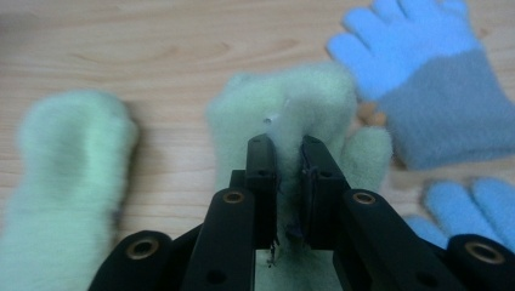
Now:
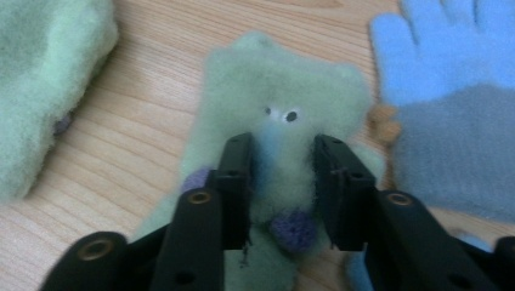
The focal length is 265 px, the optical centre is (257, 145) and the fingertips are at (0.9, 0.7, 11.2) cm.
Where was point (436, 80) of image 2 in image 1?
[396, 69]
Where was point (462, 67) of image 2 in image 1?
[410, 51]
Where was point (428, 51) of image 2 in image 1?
[380, 50]
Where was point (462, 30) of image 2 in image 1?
[398, 26]
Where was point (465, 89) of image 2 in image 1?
[421, 67]
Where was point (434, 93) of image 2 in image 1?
[399, 79]
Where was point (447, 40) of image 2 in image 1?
[391, 37]
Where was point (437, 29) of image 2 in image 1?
[380, 32]
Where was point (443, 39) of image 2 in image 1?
[387, 37]
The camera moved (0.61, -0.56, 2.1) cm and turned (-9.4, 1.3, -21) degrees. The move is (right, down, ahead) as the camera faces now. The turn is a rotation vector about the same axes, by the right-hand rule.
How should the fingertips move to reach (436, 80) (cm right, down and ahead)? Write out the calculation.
In image 1: (396, 69)
Lens distortion: small
Corrected for the turn = (396, 69) rotated by (9.4, -1.3, 21) degrees = (421, 79)
Shift in x = 421 - 436 = -15 px
Pixels from centre = 421 - 257 = 164 px
Depth = (focal length * move right - pixels from centre * move ahead) / shift = (265 * 0.61 - 164 * 2.1) / (-15) = (161.65 - 344.4) / (-15) = -182.75 / (-15) = 12.2 cm
Right of the camera = (x - centre x) * depth / focal length = (436 - 257) * 12.2 / 265 = 8.2 cm
Down from the camera = (y - centre y) * depth / focal length = (80 - 145) * 12.2 / 265 = -3.0 cm
From the fingertips = (right, down, depth) - fingertips = (8.2, -3.0, 12.2) - (0.9, 0.7, 11.2) = (7.3, -3.7, 1.0) cm
Would the fingertips close on that exact spot? no
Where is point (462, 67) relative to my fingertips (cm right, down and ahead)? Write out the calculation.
In image 1: (410, 51)
Lens distortion: small
Corrected for the turn = (410, 51) rotated by (9.4, -1.3, 21) degrees = (443, 66)
Shift in x = 443 - 462 = -19 px
Pixels from centre = 443 - 257 = 186 px
Depth = (focal length * move right - pixels from centre * move ahead) / shift = (265 * 0.61 - 186 * 2.1) / (-19) = (161.65 - 390.6) / (-19) = -228.95 / (-19) = 12.0 cm
Right of the camera = (x - centre x) * depth / focal length = (462 - 257) * 12.0 / 265 = 9.3 cm
Down from the camera = (y - centre y) * depth / focal length = (67 - 145) * 12.0 / 265 = -3.5 cm
From the fingertips = (right, down, depth) - fingertips = (9.3, -3.5, 12.0) - (0.9, 0.7, 11.2) = (8.4, -4.2, 0.8) cm
Would the fingertips close on that exact spot? no
